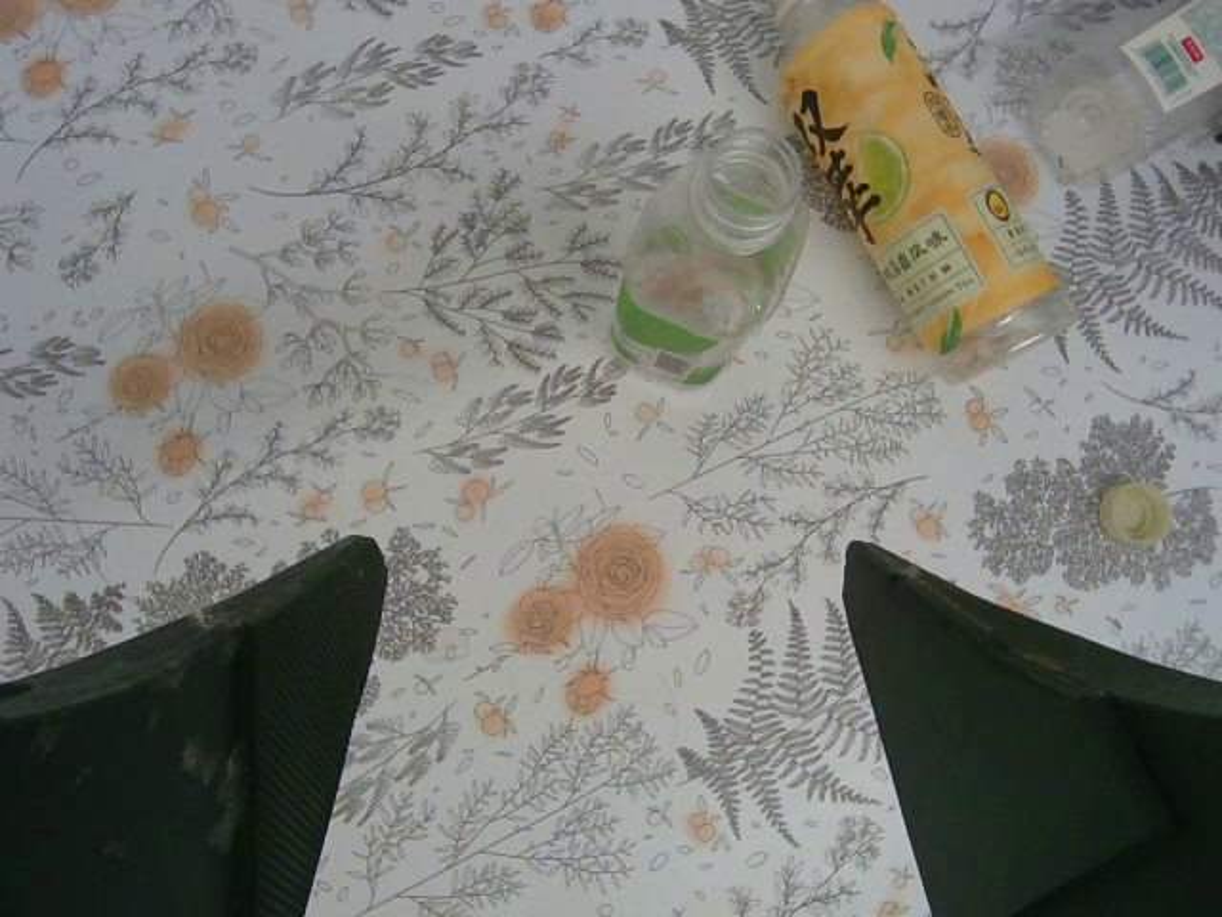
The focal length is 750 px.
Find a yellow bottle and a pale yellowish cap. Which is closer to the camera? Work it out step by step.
Yellow bottle: at (961, 262), depth ≈ 32.5 cm
Pale yellowish cap: at (1135, 511), depth ≈ 37.4 cm
Comparison: 32.5 < 37.4
Answer: yellow bottle
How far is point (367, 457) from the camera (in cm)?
35.5
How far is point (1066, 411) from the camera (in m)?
0.380
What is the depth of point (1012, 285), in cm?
32.0
